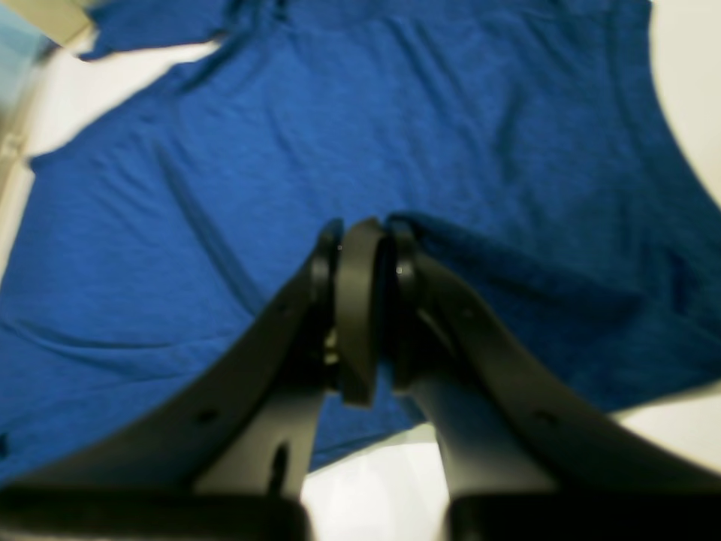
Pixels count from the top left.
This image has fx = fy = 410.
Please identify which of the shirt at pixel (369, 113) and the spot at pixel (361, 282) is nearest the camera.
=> The spot at pixel (361, 282).
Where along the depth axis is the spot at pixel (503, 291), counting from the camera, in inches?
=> 7.3 inches.
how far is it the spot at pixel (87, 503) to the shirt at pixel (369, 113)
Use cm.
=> 27.2 centimeters.
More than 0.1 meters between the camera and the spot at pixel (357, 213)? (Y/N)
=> Y.
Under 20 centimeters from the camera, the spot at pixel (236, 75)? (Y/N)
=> N.
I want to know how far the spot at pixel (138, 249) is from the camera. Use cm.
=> 37.6 centimeters.
